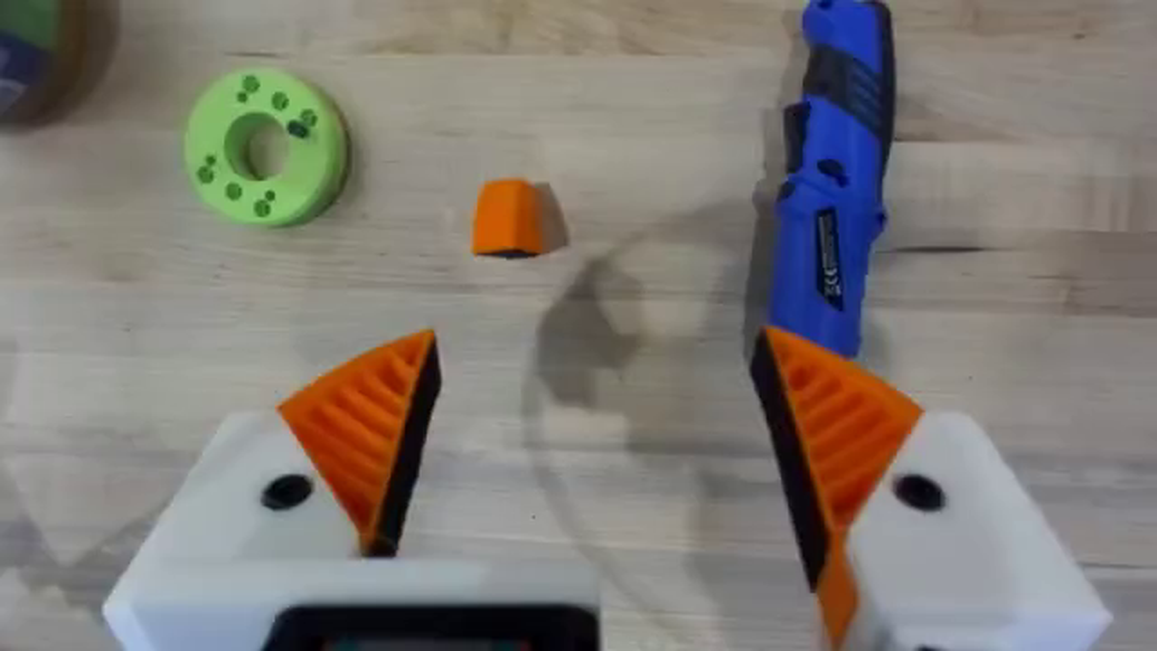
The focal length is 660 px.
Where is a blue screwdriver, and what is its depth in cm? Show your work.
Location: (841, 163)
Edges: (784, 172), (883, 181)
Span in the image = √((883 − 784)² + (181 − 172)²) = 99 px
Actual span ≈ 4.8 cm
Distance from the camera = focal length × actual span ÷ span in the image = 660 × 4.8 ÷ 99 = 32.0 cm
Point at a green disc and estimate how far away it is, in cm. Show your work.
Location: (266, 147)
Edges: (183, 146), (349, 146)
Span in the image = 349 − 183 = 166 px
Actual span ≈ 9.2 cm
Distance from the camera = focal length × actual span ÷ span in the image = 660 × 9.2 ÷ 166 = 36.6 cm
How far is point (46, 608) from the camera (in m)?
0.422
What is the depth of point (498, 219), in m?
0.304
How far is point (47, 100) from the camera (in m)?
0.388
